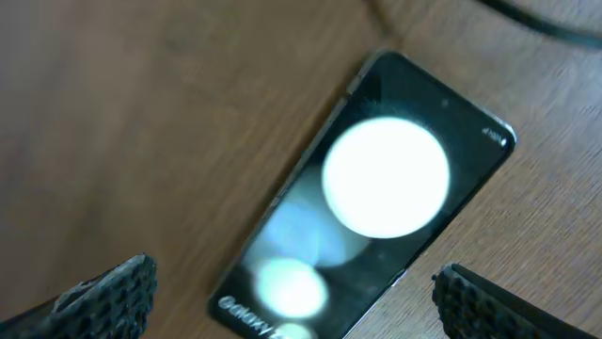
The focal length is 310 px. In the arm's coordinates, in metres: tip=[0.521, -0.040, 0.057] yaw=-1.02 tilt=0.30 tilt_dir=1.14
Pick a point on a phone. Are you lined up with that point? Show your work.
Phone: pixel (408, 149)
Where the gripper would land: (321, 210)
Offset right in the image ≈ 0.040 m
Offset up in the image ≈ 0.033 m
Image right, in the arm's axes = (cos(yaw), sin(yaw)) = (cos(-1.02), sin(-1.02)) = (0.523, -0.852)
Image up, in the arm's axes = (-sin(yaw), cos(yaw)) = (0.852, 0.523)
Move = offset right × image right + offset up × image up = 0.040 × (0.523, -0.852) + 0.033 × (0.852, 0.523) = (0.049, -0.017) m
Target = tip + move = (0.521, -0.040) + (0.049, -0.017) = (0.570, -0.057) m
Length of the move = √(0.049² + (-0.017)²) = 0.052 m
Lined up (within 0.02 m)? 0.052 ≥ 0.02, so no
